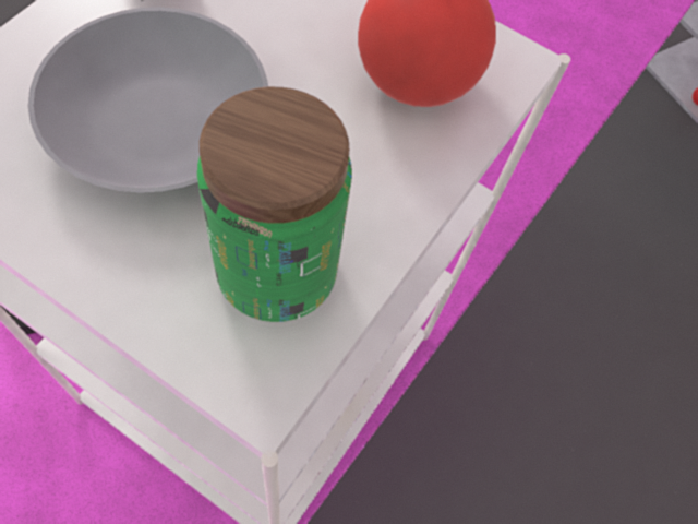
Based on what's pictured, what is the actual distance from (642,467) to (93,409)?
59.91 inches

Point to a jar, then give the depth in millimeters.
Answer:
(275, 200), 278 millimeters

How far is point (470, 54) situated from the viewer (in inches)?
15.87

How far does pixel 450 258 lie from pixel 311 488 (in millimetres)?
388

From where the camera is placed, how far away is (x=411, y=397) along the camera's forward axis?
1901 millimetres

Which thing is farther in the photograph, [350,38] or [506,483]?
[506,483]

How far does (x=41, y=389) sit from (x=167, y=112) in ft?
1.94

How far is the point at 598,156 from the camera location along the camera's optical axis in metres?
2.32

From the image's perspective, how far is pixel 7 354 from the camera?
907 millimetres

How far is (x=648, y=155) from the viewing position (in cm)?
234.3

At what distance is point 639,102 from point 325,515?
1735 millimetres

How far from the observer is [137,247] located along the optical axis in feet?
1.30

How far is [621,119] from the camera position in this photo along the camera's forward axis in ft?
7.88

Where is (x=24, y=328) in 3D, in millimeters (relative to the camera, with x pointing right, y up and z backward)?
(-412, -84, -898)

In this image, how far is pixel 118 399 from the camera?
2.307 feet

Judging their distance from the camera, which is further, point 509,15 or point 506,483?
point 506,483

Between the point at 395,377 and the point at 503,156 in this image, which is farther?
the point at 503,156

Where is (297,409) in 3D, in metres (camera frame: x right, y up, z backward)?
(-0.026, -0.076, -0.361)

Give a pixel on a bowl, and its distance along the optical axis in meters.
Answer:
(137, 95), 0.438 meters
